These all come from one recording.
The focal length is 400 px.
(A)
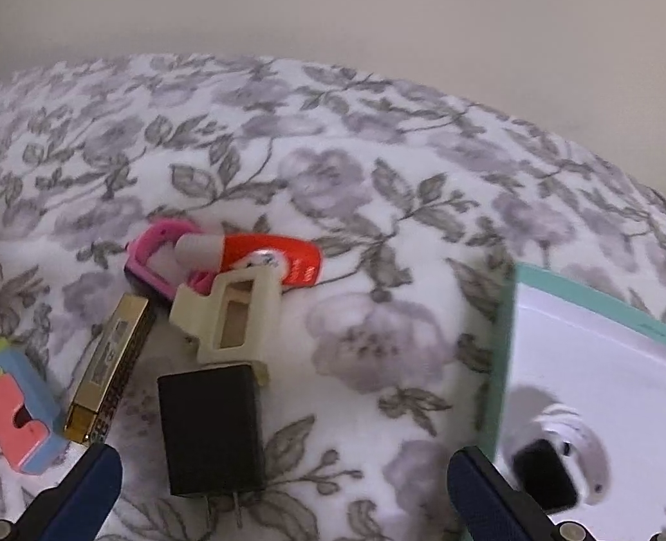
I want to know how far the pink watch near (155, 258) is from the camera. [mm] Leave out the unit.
227
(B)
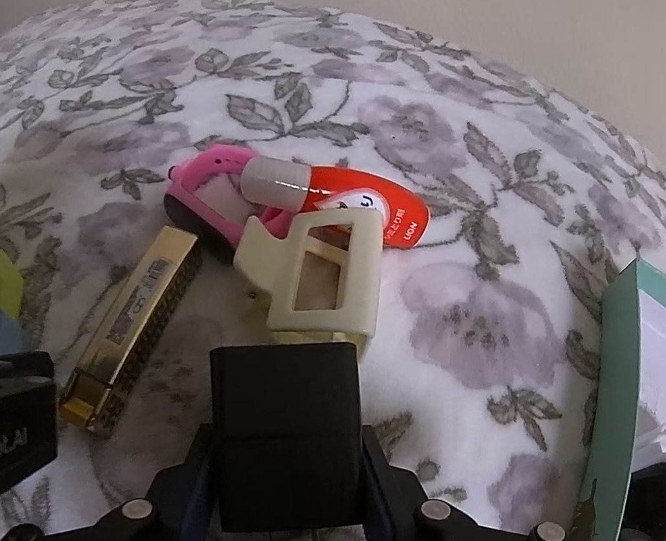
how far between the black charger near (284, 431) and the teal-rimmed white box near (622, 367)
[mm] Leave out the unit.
138
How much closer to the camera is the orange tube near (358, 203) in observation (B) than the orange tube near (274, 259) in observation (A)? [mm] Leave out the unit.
47
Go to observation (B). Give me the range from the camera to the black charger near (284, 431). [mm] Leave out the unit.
95
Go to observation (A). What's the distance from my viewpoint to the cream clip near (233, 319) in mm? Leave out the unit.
178
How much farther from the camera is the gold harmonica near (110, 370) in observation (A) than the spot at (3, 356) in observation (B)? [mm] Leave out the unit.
72
